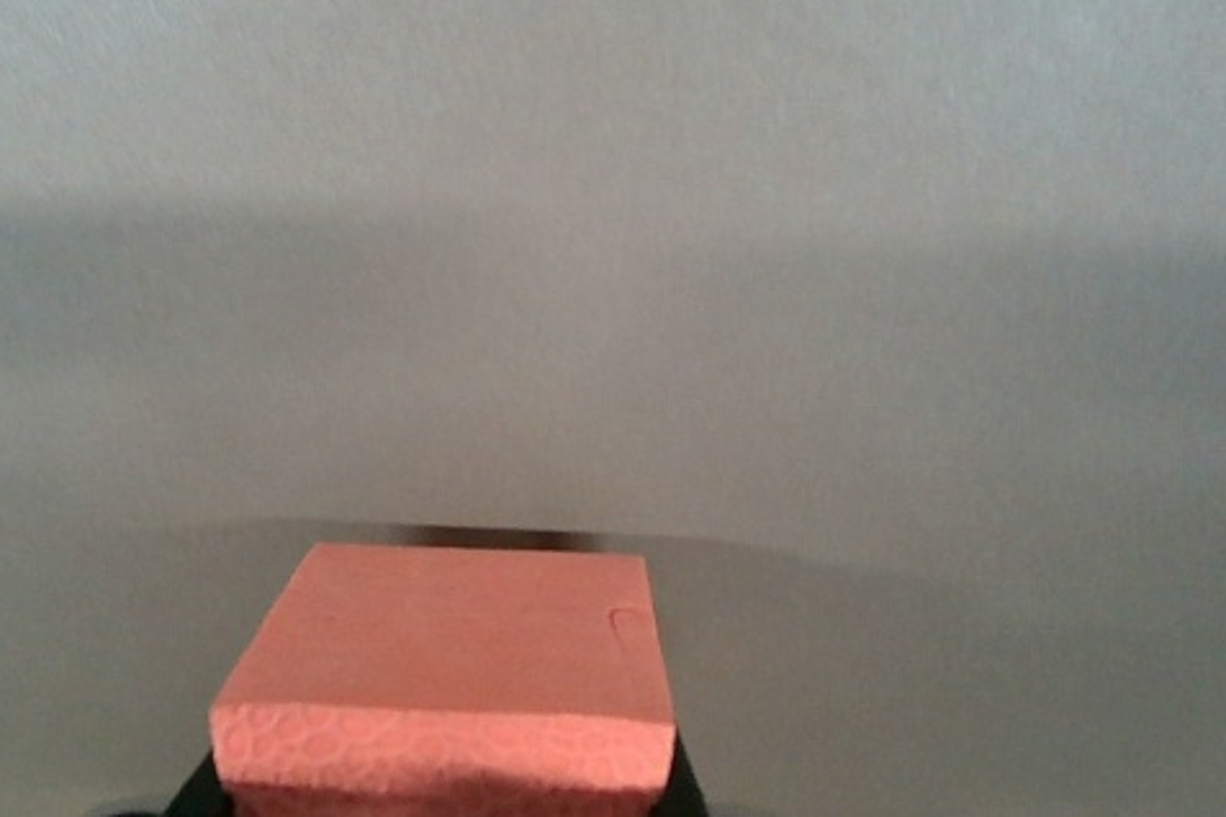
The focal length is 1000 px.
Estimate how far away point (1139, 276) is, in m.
0.18
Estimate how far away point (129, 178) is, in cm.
18.5
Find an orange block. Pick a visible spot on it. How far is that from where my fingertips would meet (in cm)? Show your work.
Where the fingertips would meet: pixel (457, 780), depth: about 16.4 cm
Orange block: pixel (445, 733), depth: about 12.5 cm
Ahead = object depth - fingertip depth = 12.5 - 16.4 = -3.9 cm
Right of the fingertips: about 0.1 cm
Down from the fingertips: about -2.1 cm
Straight-line distance = sqrt(ahead^2 + right^2 + down^2) = sqrt((-3.9)^2 + 0.1^2 + (-2.1)^2) = 4.4 cm
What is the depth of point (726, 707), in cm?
20.6
